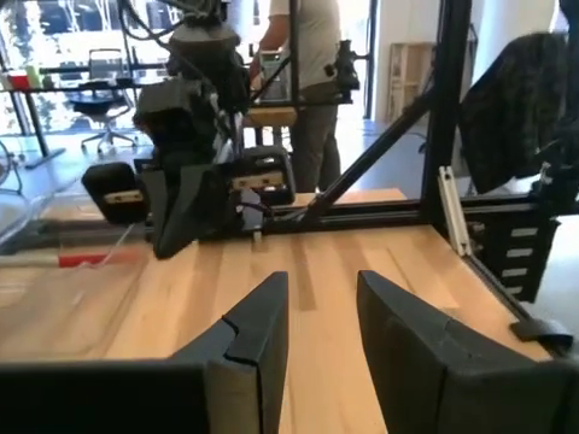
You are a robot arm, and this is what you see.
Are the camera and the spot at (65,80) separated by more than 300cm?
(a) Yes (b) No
a
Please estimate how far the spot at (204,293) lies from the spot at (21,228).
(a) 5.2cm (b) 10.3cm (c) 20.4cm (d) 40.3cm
d
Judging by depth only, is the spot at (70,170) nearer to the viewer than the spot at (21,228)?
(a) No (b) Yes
a
